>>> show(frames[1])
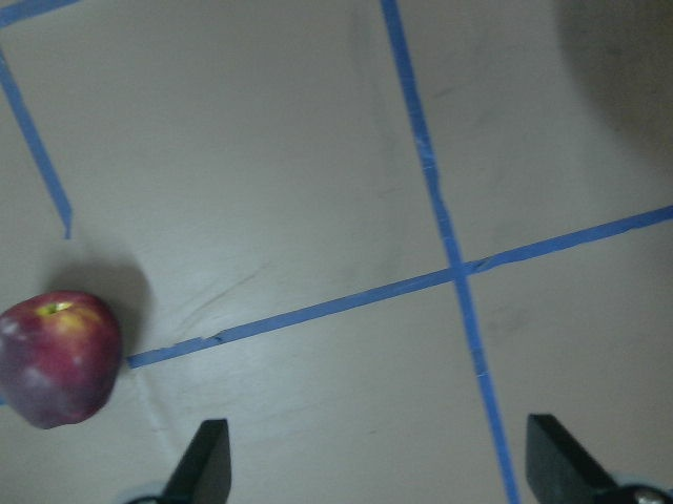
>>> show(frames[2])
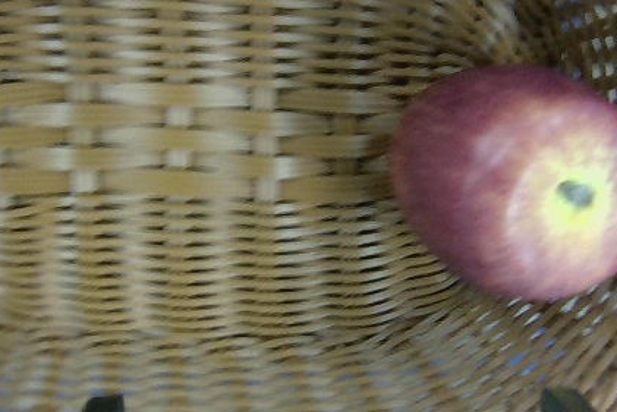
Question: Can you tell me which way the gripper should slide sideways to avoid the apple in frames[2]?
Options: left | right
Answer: left

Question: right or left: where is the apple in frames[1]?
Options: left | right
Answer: left

